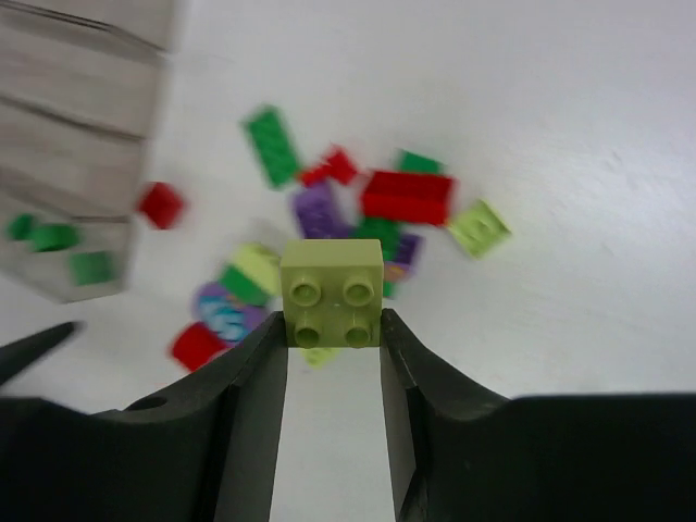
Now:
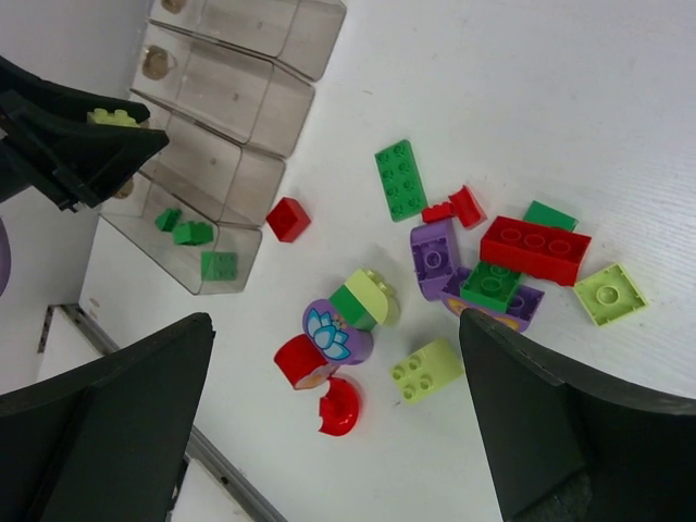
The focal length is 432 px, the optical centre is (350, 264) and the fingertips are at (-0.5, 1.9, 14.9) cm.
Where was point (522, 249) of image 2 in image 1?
[399, 199]
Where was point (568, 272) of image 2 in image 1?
[441, 213]
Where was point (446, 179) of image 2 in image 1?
[319, 141]
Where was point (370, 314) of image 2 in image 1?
[263, 289]
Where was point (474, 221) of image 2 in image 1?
[350, 178]
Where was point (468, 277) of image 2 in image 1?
[353, 234]
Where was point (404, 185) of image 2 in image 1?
[279, 152]
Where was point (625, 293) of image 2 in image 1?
[493, 225]
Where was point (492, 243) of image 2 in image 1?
[372, 197]
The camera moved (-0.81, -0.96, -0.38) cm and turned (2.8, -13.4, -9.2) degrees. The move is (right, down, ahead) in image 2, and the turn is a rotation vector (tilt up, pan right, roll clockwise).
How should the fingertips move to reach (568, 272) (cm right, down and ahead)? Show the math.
Same point in image 1: (441, 213)
Lens distortion: small
Without the rotation = (441, 213) rotated by (-2.8, 13.4, 9.2) degrees = (559, 256)
Parallax in y = 256 − 272 = -16 px
Pixels from centre = 256 − 264 = -8 px
Depth = (focal length × move down − pixels from centre × move ahead) ÷ parallax = (432 × (-0.96) − (-8) × (-0.38)) ÷ (-16) = (-414.72 − 3.04) ÷ (-16) = -417.76 ÷ (-16) = 26.1 cm
Right of the camera = (x − centre x) × depth ÷ focal length = (568 − 350) × 26.1 ÷ 432 = 13.2 cm
Down from the camera = (y − centre y) × depth ÷ focal length = (272 − 264) × 26.1 ÷ 432 = 0.5 cm
Offset = (right, down, depth) − fingertips = (13.2, 0.5, 26.1) − (-0.5, 1.9, 14.9) = (13.7, -1.4, 11.2) cm
Would the fingertips close on that exact spot? no
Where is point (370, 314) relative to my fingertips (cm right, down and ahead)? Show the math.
Same point in image 1: (263, 289)
Lens distortion: small
Without the rotation = (263, 289) rotated by (-2.8, 13.4, 9.2) degrees = (360, 304)
Parallax in x = 360 − 370 = -10 px
Pixels from centre = 360 − 350 = 10 px
Depth = (focal length × move right − pixels from centre × move ahead) ÷ parallax = (432 × (-0.81) − 10 × (-0.38)) ÷ (-10) = (-349.92 − (-3.8)) ÷ (-10) = -346.12 ÷ (-10) = 34.6 cm
Right of the camera = (x − centre x) × depth ÷ focal length = (370 − 350) × 34.6 ÷ 432 = 1.6 cm
Down from the camera = (y − centre y) × depth ÷ focal length = (314 − 264) × 34.6 ÷ 432 = 4.0 cm
Offset = (right, down, depth) − fingertips = (1.6, 4.0, 34.6) − (-0.5, 1.9, 14.9) = (2.1, 2.1, 19.7) cm
Would the fingertips close on that exact spot? no
